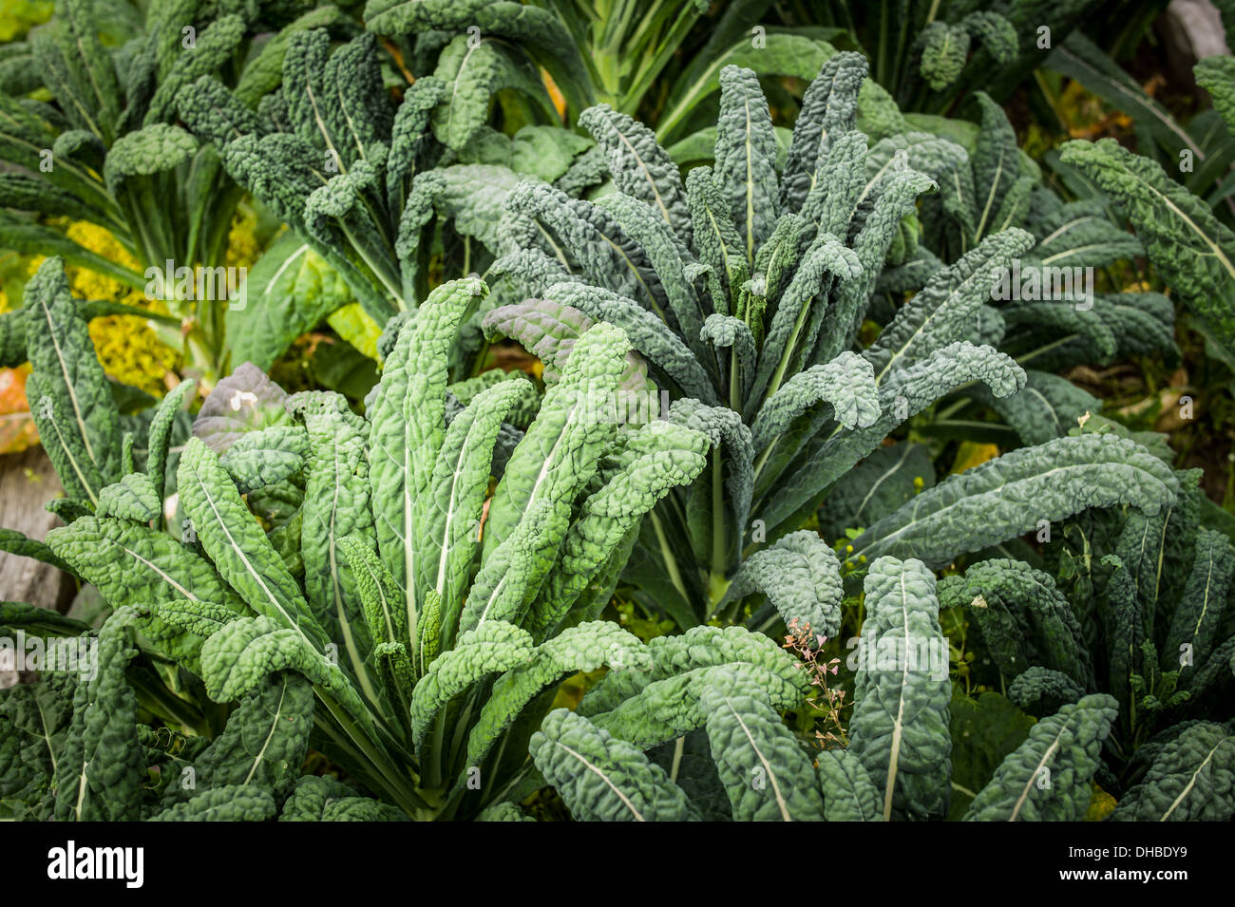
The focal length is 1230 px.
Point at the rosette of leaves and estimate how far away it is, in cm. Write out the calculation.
Position in the image: (786, 349)
Endpoints: (583, 122), (993, 542)
Size in the image = √((993 − 583)² + (542 − 122)²) = 587 px
Physical size ≈ 51.9 cm
Distance = focal length × physical size / size in the image = 1230 × 51.9 / 587 = 108.8 cm
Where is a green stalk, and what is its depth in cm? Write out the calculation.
Position in the image: (717, 532)
Endpoints: (716, 447), (716, 601)
Size in the image = 601 − 447 = 154 px
Physical size ≈ 14.0 cm
Distance = focal length × physical size / size in the image = 1230 × 14.0 / 154 = 111.8 cm
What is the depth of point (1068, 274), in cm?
131.4
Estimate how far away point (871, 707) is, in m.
0.896
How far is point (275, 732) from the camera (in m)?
0.911
